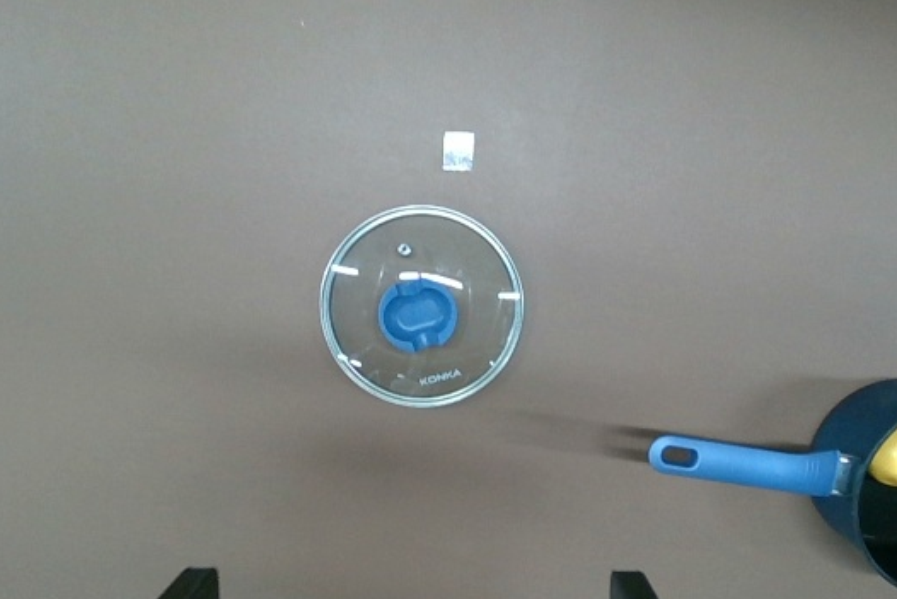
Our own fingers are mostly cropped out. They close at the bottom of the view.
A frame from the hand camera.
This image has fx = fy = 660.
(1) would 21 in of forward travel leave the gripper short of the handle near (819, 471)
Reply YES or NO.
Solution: NO
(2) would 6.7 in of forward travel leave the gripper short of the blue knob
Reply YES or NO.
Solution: YES
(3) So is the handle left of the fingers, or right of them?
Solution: Right for the handle.
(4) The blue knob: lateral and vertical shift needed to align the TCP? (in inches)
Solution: Shift 0.9 in left and 1.9 in up.
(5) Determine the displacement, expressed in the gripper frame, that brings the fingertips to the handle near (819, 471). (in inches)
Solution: Move the gripper 11.2 in right, 2.9 in down and 13.1 in forward.
